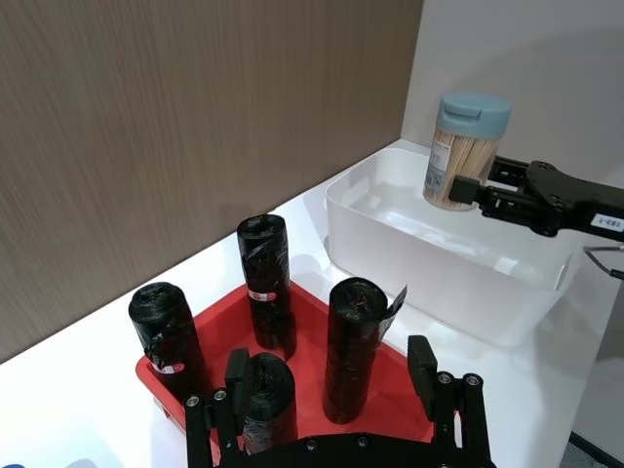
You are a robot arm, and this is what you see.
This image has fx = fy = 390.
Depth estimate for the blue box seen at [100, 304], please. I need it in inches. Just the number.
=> Not in this picture
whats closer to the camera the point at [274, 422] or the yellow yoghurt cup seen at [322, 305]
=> Yellow yoghurt cup not found
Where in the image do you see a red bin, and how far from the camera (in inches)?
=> [158, 387], 12.9 inches
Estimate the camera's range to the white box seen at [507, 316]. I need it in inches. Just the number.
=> 15.8
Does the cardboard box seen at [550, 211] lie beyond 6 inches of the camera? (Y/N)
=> Can't see any cardboard box
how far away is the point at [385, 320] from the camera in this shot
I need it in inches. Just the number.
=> 11.0
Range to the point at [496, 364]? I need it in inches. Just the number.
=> 17.0
